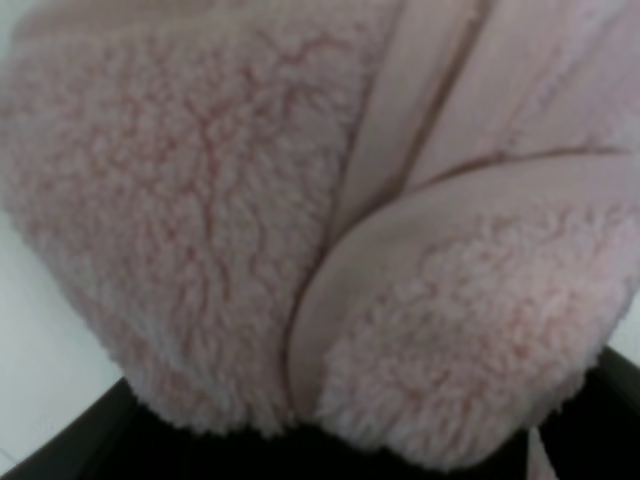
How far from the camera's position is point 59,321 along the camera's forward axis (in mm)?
154

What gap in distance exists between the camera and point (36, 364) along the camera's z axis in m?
0.16

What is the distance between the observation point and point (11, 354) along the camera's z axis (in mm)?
161

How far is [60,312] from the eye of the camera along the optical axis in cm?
15.3

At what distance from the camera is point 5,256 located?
15.4cm

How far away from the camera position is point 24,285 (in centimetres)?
15.4

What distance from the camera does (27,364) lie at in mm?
160
